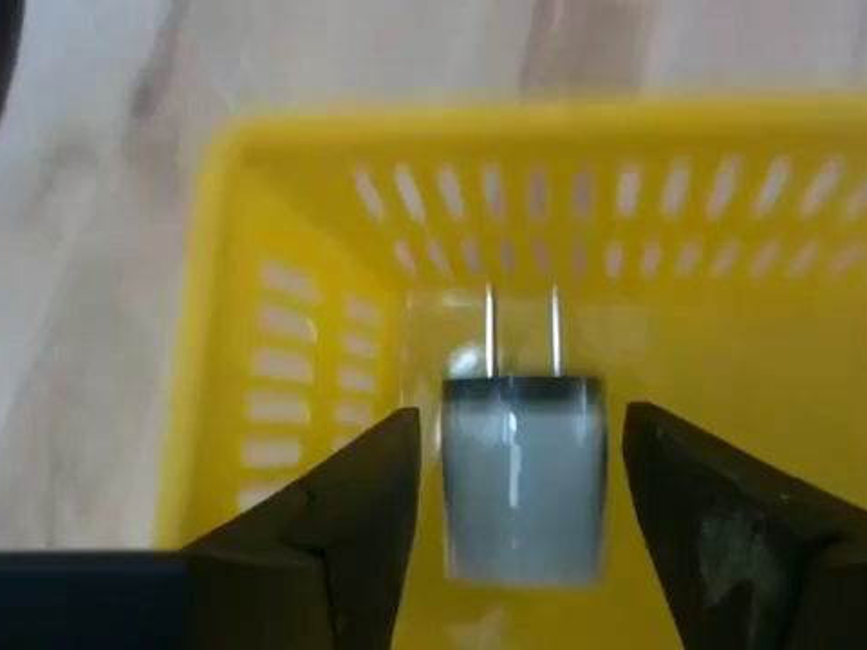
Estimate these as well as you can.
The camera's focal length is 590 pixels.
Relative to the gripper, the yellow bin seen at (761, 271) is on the right.
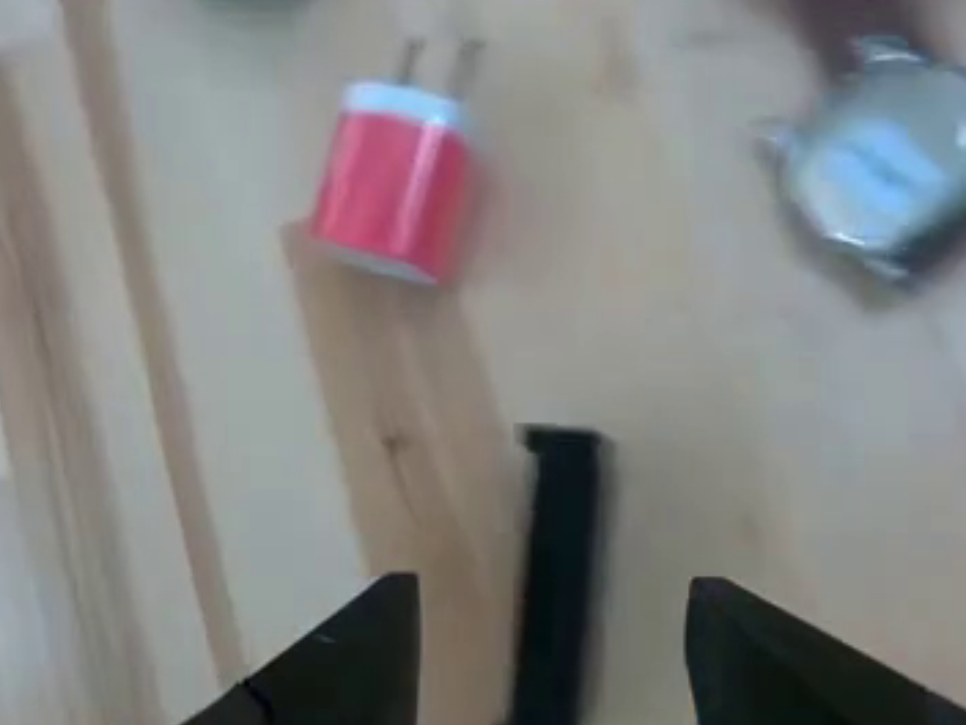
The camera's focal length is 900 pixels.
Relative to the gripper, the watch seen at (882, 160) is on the right.
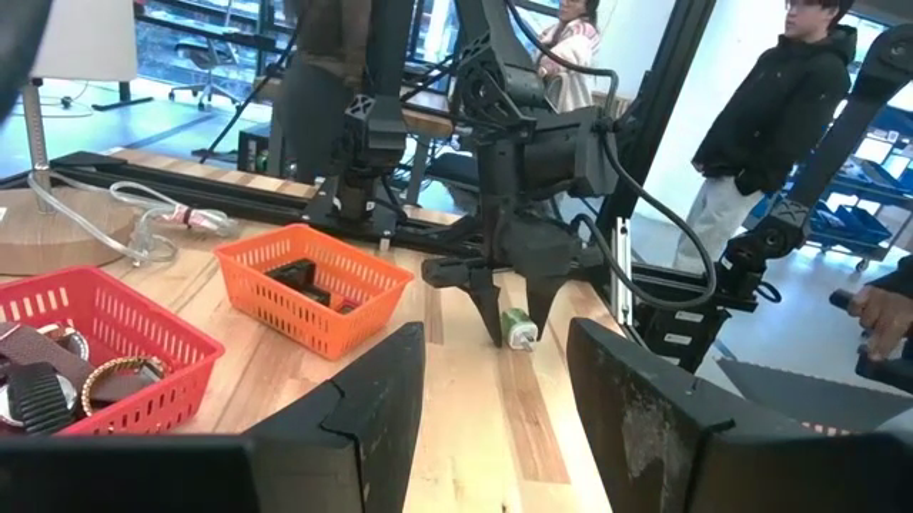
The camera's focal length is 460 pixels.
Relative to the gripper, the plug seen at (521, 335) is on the right.
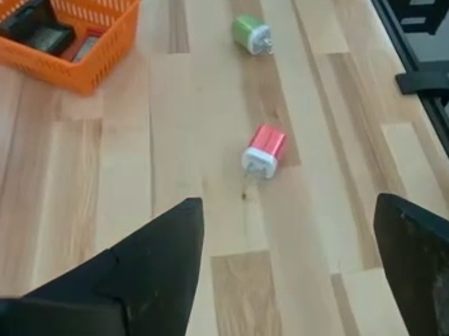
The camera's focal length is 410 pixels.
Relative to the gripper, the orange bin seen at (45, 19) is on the left.
